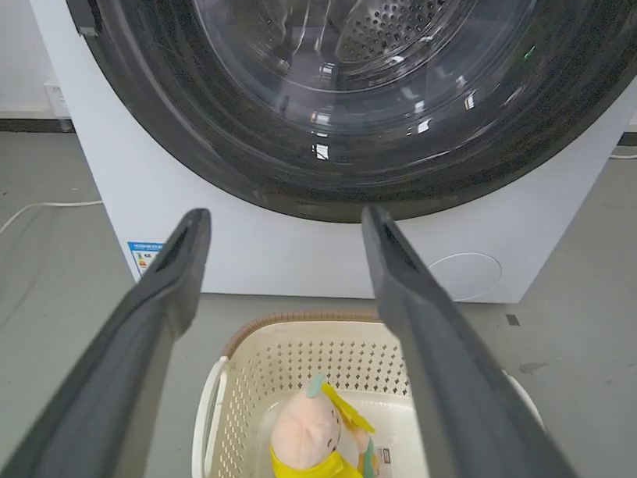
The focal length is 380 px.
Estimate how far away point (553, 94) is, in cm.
33.1
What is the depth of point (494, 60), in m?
0.365
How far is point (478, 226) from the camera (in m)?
0.488
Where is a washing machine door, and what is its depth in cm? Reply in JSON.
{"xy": [393, 73], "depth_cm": 41.1}
